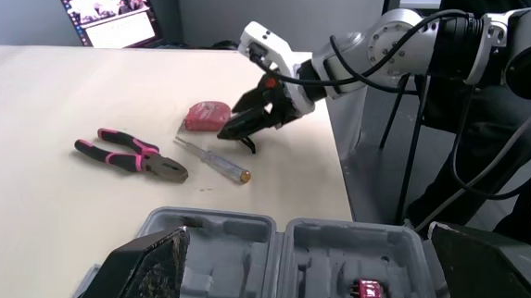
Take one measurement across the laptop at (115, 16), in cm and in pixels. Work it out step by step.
True size: about 21.8 cm
Edges: (74, 26), (151, 8)
Size in the image = sqrt((151 - 74)^2 + (26 - 8)^2) = 79 px
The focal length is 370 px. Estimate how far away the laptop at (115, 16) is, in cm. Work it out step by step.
Depth = focal length * true size / size in the image = 370 * 21.8 / 79 = 102.1 cm
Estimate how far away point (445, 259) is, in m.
0.10
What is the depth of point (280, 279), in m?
0.28
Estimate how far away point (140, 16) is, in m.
1.01
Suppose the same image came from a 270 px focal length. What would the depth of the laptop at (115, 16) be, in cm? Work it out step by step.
Depth = focal length * true size / size in the image = 270 * 21.8 / 79 = 74.5 cm
